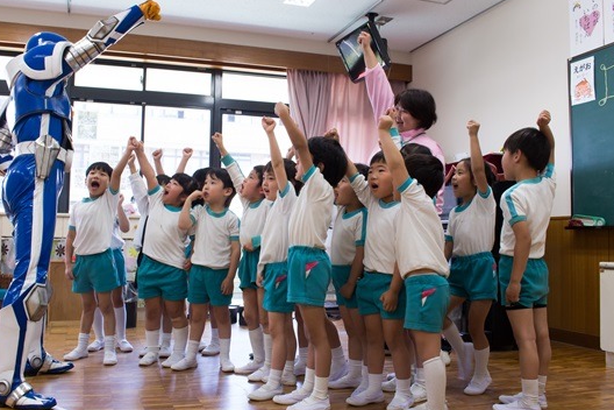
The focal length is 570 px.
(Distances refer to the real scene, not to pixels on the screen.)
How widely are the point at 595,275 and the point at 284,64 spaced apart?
372cm

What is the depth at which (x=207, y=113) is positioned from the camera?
6.34 m

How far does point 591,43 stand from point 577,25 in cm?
24

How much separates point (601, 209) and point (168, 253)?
9.64 feet

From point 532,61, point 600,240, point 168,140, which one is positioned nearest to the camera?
point 600,240

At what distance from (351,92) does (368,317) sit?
4518 millimetres

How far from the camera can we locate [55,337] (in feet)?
13.7

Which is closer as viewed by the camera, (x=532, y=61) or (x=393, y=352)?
(x=393, y=352)

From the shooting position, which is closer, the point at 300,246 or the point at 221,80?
the point at 300,246

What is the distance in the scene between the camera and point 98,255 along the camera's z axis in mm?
3324

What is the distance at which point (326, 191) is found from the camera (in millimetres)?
2310

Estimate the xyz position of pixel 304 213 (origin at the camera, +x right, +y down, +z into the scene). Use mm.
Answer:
(-12, 35, 2320)

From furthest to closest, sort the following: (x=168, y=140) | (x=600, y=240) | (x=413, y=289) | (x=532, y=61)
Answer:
1. (x=168, y=140)
2. (x=532, y=61)
3. (x=600, y=240)
4. (x=413, y=289)

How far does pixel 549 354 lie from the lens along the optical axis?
2528 millimetres

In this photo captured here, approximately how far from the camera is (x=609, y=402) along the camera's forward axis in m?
2.62

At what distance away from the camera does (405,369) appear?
235cm

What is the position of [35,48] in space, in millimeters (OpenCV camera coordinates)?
(-1189, -685, 2468)

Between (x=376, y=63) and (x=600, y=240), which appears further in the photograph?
(x=600, y=240)

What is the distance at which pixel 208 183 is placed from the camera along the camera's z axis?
10.3 ft

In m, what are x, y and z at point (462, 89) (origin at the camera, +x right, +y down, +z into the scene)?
(1.56, -1.17, 5.83)

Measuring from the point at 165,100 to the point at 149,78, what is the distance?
1.01 ft

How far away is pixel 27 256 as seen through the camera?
2.31 metres

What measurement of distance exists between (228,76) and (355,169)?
14.1ft
